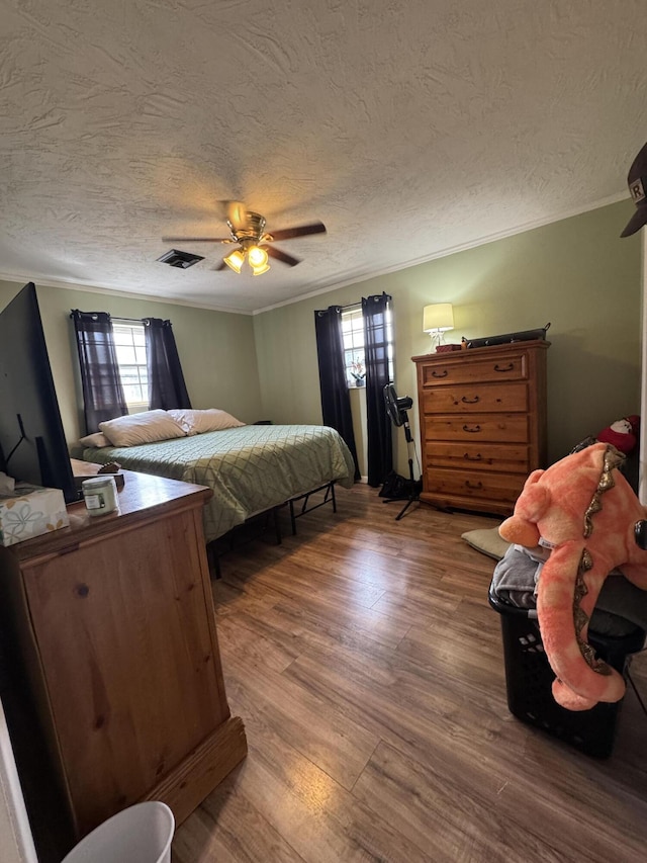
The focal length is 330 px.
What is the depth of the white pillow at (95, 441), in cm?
308.0
